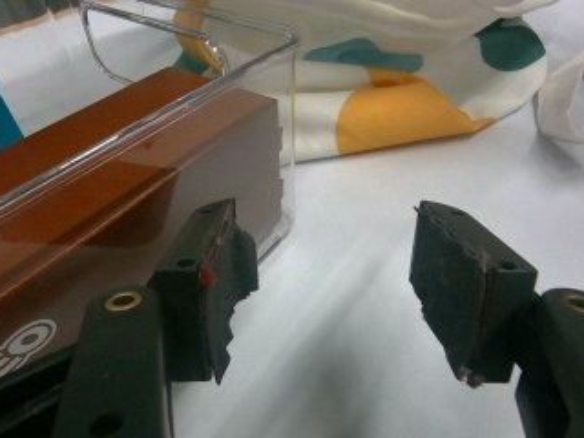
* **distance from the tote bag located at (415, 83) to the spot at (479, 247) (mm):** 146
* **depth of the spot at (479, 247) (mm):** 72
* **the spot at (207, 92) or the tote bag located at (415, 83) nearer camera:** spot at (207, 92)
* **camera proximity the spot at (201, 287) vs the spot at (539, 119):** spot at (201, 287)
* **viewer distance to the spot at (292, 198) (mm):** 157
* **nearer the camera, the spot at (477, 323) or the spot at (99, 92):** spot at (477, 323)
* **3D distance between the spot at (207, 92) and the spot at (201, 287) (mm):** 49
* **dist the spot at (99, 92) to the spot at (292, 198) (mm):** 177
